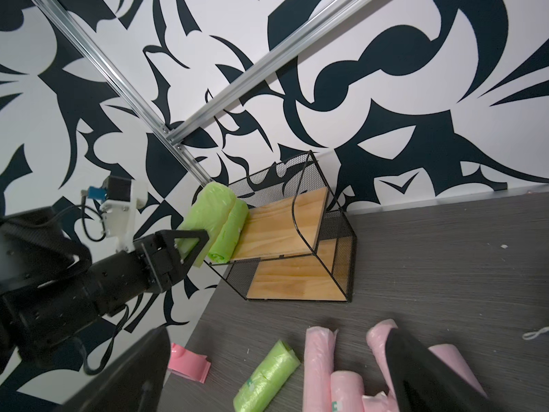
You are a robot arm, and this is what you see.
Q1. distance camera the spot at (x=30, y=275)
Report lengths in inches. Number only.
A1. 8.4

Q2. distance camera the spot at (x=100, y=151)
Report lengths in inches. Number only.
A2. 25.2

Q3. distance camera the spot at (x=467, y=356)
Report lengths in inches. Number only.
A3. 12.3

